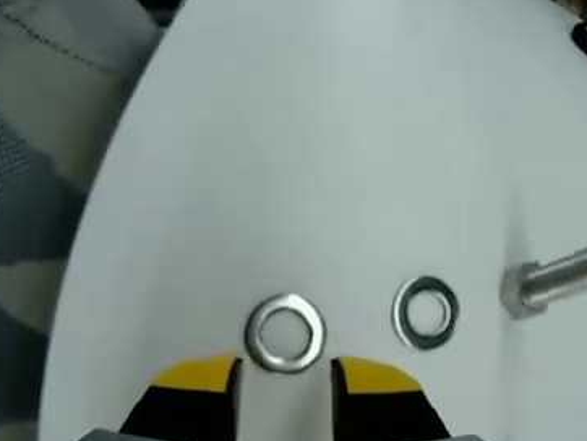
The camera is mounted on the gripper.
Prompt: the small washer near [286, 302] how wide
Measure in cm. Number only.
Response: 3.5

